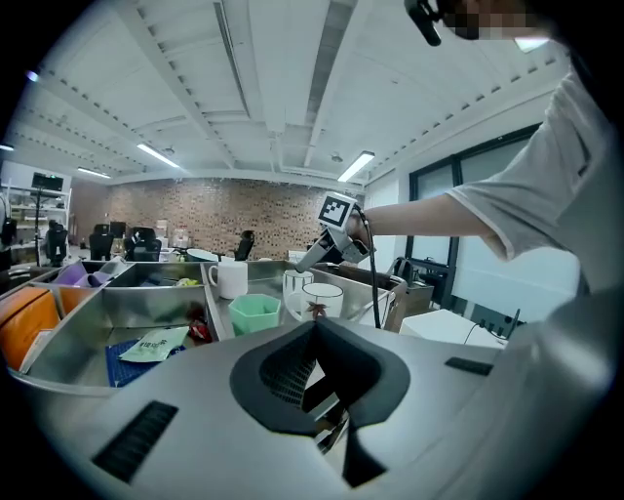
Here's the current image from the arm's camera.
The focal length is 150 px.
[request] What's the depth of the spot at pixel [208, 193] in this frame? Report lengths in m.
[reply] 3.07
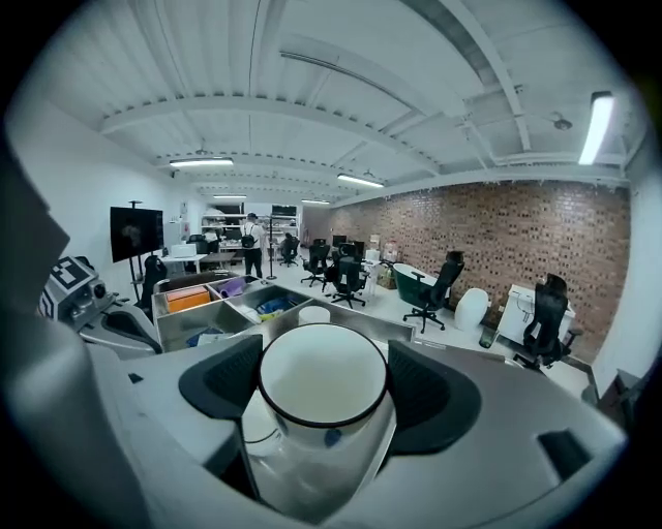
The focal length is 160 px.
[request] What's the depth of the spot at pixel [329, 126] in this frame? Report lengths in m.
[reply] 1.64
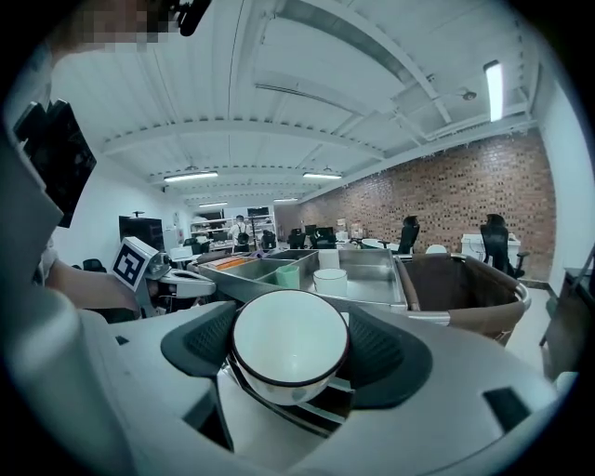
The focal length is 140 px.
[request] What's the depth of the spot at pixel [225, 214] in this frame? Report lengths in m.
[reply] 4.69
